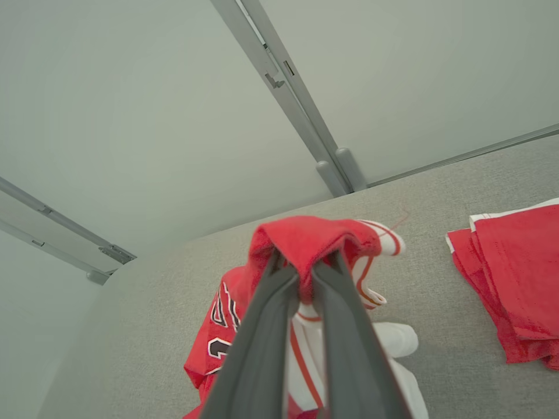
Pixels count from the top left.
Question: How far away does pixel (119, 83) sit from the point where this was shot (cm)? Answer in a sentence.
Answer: I'd estimate 63.5 cm.

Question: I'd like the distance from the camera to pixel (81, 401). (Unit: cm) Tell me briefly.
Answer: Roughly 48.1 cm.

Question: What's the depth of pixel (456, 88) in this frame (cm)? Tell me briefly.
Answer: Looks like 56.2 cm.

